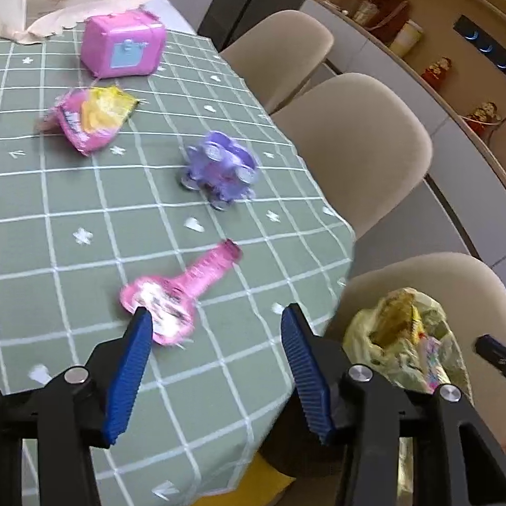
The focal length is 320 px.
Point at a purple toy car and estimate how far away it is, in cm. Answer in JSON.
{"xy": [221, 168], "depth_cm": 28.6}
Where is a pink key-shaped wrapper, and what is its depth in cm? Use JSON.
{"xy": [174, 290], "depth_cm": 22.0}
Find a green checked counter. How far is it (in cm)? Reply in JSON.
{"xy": [10, 228], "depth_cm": 20.4}
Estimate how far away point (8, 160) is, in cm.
23.3
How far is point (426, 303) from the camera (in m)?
0.345
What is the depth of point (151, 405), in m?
0.183
